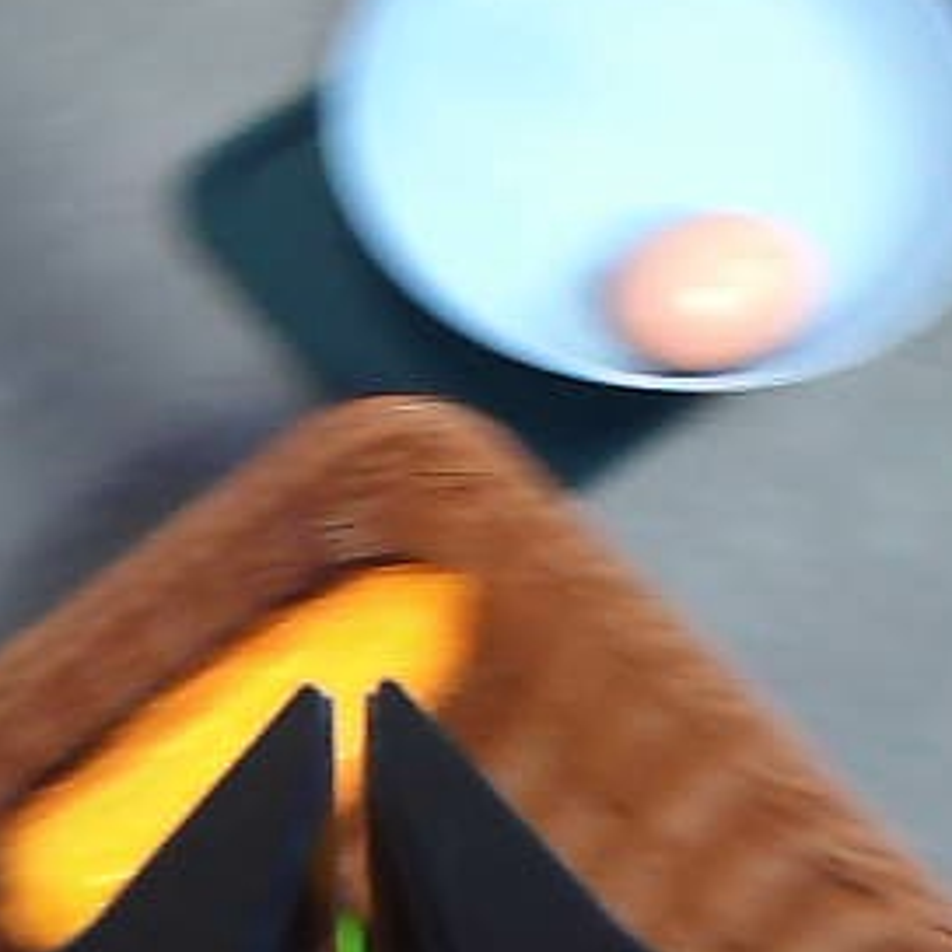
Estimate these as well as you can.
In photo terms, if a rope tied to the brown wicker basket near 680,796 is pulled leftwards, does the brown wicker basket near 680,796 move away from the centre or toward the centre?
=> Toward the centre
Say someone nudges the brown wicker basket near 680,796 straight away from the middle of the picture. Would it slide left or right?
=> Right
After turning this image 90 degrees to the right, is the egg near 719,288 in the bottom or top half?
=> Bottom
